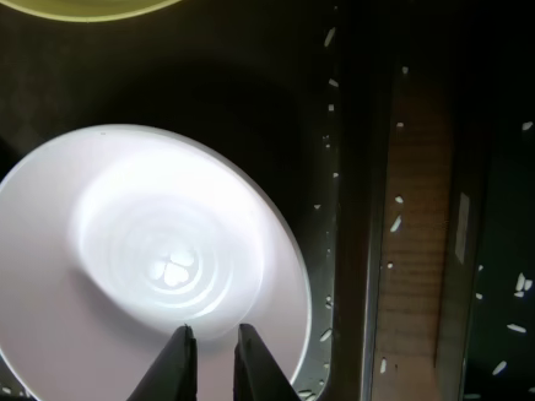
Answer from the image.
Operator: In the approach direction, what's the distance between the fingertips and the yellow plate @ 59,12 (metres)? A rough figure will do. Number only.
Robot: 0.10
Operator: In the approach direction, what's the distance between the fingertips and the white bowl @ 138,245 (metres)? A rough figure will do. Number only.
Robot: 0.08
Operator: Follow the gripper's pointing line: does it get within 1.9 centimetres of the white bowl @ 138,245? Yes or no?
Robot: no
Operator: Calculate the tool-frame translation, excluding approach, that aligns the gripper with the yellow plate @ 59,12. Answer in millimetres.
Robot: left by 58; up by 78
